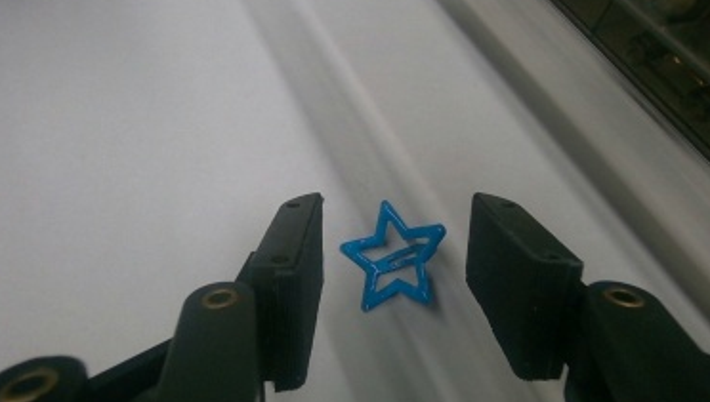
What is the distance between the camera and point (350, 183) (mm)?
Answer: 134 millimeters
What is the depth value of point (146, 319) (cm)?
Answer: 11.7 centimeters
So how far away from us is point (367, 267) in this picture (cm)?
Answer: 12.1 centimeters
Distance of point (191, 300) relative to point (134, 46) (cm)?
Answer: 13.9 centimeters
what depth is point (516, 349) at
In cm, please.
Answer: 7.6 centimeters
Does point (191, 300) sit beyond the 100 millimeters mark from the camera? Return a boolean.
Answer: false
